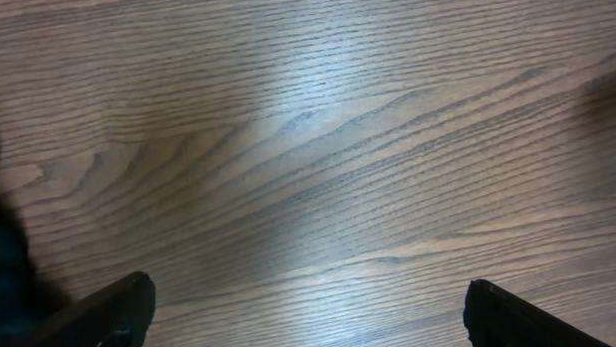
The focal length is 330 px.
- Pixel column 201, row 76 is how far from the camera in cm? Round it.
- Around 22 cm
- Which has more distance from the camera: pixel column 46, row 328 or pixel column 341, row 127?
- Pixel column 341, row 127
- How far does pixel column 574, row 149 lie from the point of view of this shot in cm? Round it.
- Around 27 cm
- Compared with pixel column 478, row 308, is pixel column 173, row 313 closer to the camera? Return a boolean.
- False
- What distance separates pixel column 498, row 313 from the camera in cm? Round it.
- Around 8 cm
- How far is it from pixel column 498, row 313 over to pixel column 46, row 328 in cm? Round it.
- Around 10 cm
